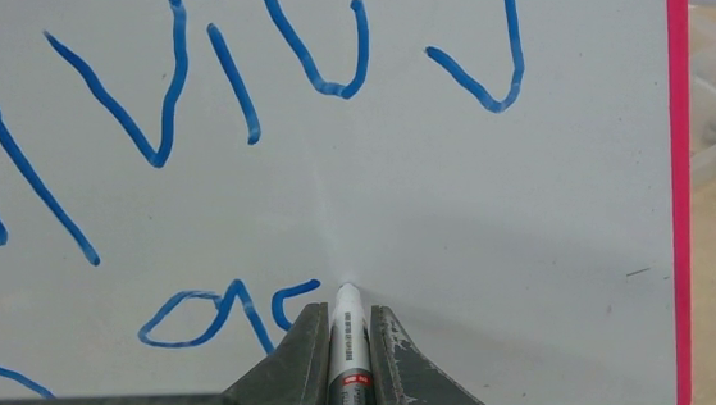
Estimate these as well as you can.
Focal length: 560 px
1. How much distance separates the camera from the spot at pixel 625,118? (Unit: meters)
0.168 metres
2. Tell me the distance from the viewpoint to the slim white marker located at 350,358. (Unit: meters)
0.102 metres
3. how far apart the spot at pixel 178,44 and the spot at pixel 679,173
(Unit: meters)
0.156 metres
